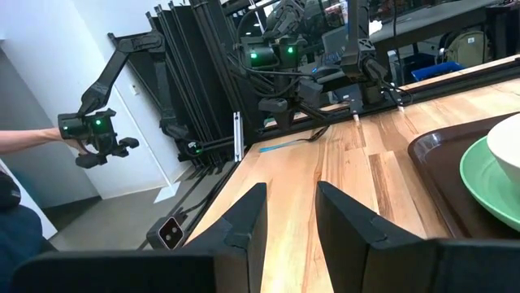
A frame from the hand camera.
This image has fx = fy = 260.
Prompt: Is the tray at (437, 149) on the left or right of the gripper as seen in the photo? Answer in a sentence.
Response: From the hand's current position, the tray at (437, 149) is to the right.

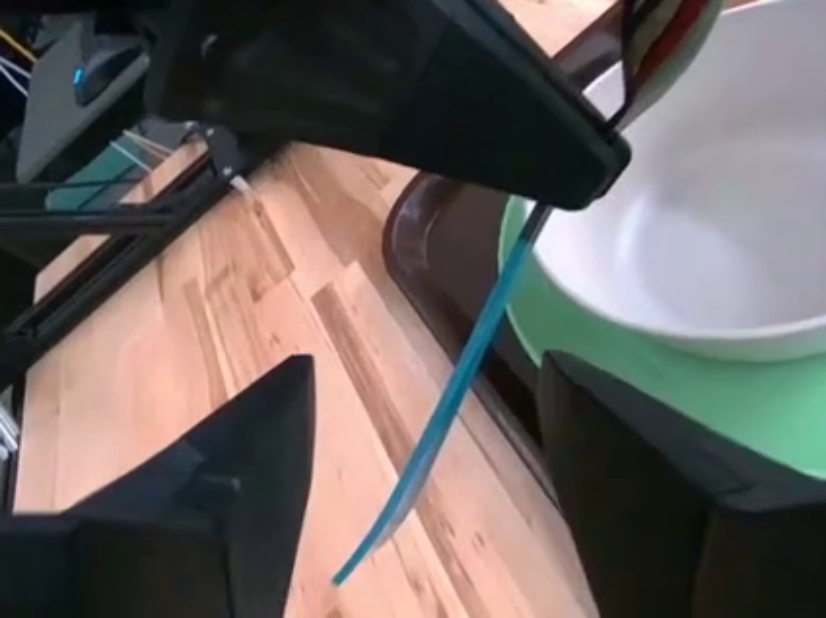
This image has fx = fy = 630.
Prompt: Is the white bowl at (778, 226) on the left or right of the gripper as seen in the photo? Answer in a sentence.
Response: From the hand's current position, the white bowl is to the right.

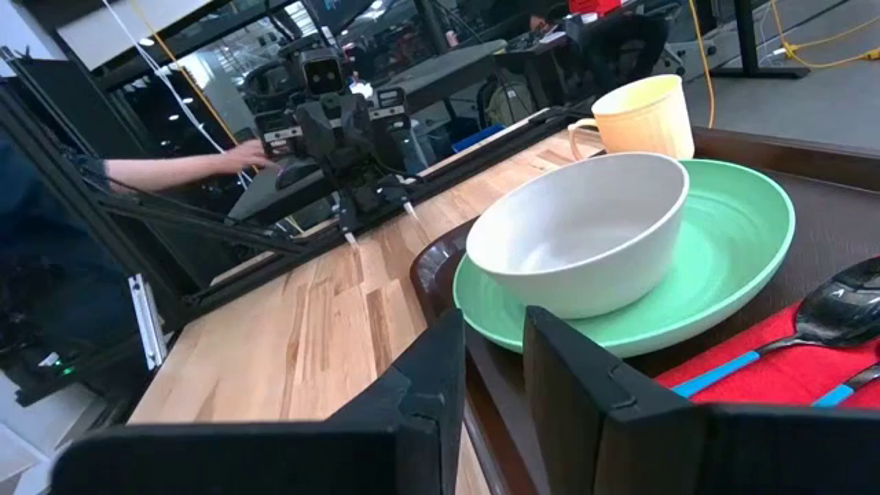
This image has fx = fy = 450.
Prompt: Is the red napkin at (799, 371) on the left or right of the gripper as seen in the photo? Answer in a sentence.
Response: From the hand's current position, the red napkin at (799, 371) is to the right.

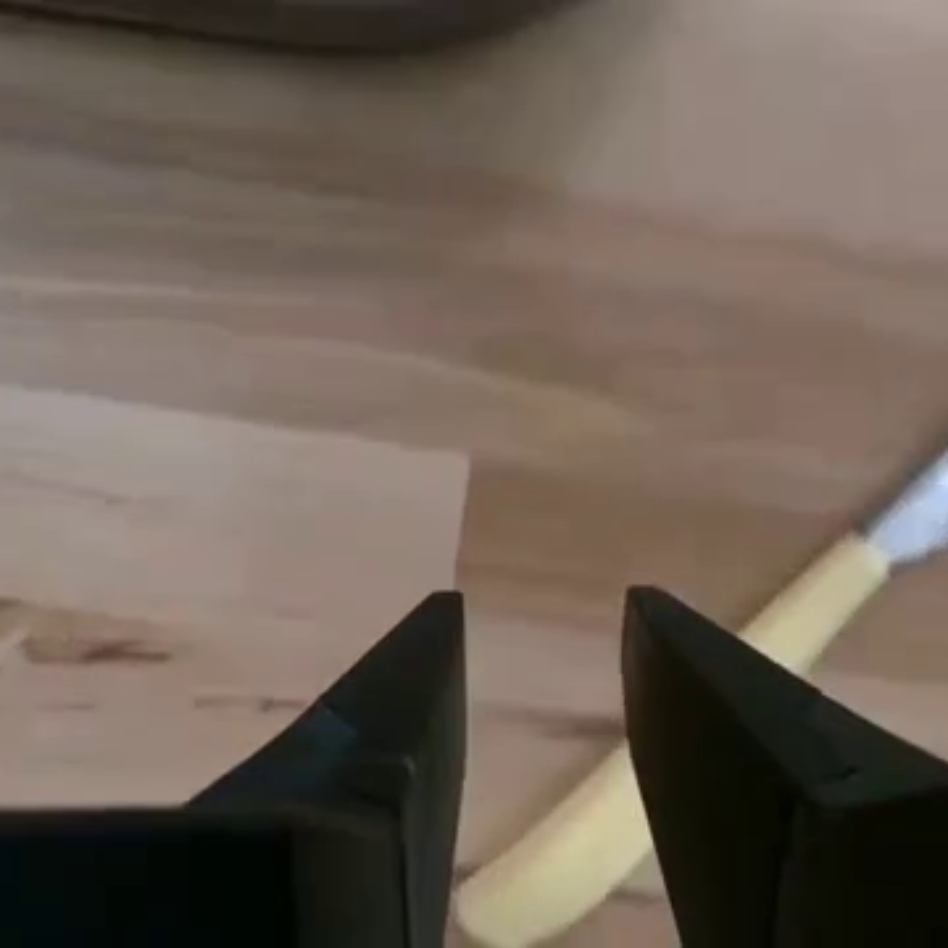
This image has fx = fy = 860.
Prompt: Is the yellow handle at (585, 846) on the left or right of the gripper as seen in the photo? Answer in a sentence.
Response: From the hand's current position, the yellow handle at (585, 846) is to the right.

